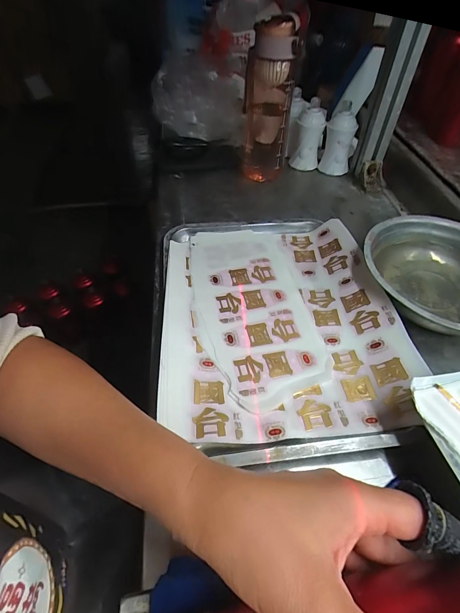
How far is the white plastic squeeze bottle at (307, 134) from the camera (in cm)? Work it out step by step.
Opposite edges: (317, 97), (301, 171)
Actual size ≈ 14.7 cm
Size in pixels = √((317 - 301)² + (171 - 97)²) = 76 px
Focal length ≈ 320 px
Distance from the camera = focal length · actual size / size in pixels = 320 · 14.7 / 76 = 61.9 cm
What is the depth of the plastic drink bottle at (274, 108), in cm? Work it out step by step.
Opposite edges: (279, 14), (255, 181)
Actual size ≈ 28.7 cm
Size in pixels = √((279 - 255)² + (181 - 14)²) = 169 px
Distance from the camera = focal length · actual size / size in pixels = 320 · 28.7 / 169 = 54.3 cm
